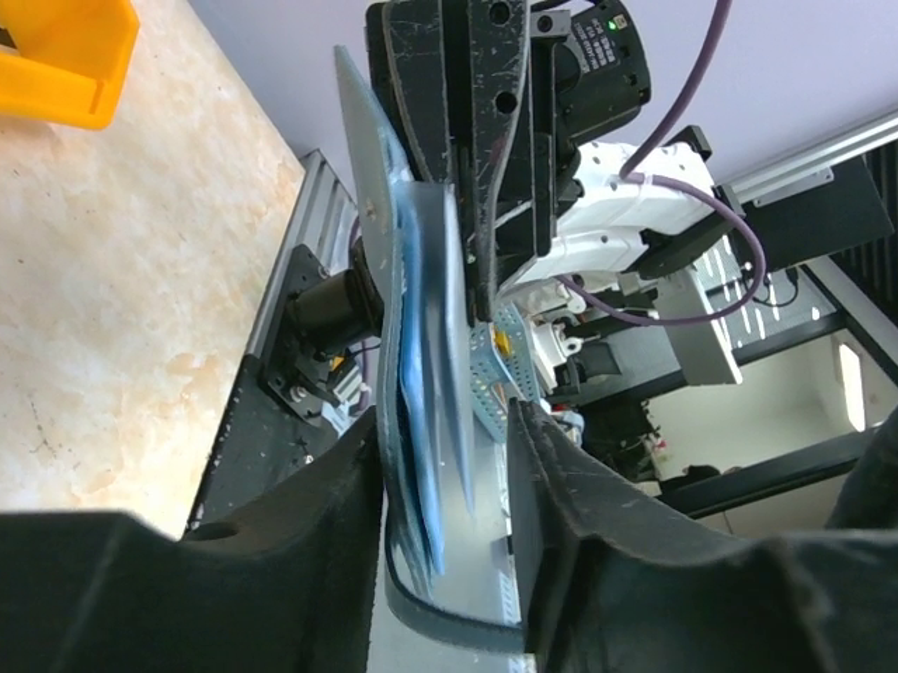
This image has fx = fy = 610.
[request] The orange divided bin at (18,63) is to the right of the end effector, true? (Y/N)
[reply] N
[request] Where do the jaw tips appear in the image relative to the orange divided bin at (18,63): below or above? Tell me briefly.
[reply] In the image, the jaw tips are below the orange divided bin at (18,63).
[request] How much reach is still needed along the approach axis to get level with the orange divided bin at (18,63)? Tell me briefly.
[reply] 206 millimetres ahead.
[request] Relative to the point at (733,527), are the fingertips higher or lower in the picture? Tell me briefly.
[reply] The fingertips are higher in the picture.
